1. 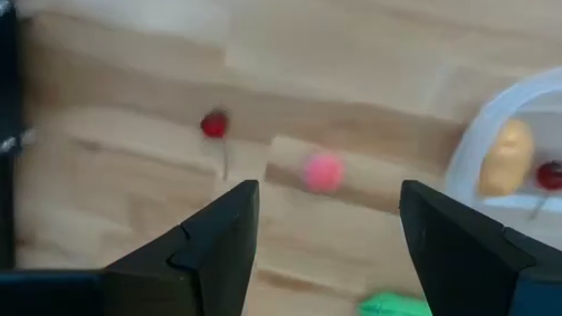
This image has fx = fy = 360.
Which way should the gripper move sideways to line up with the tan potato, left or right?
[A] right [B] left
A
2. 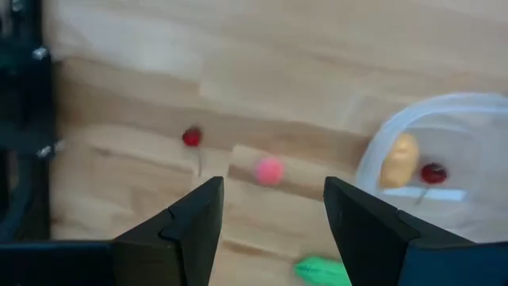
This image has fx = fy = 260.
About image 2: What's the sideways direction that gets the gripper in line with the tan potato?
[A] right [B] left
A
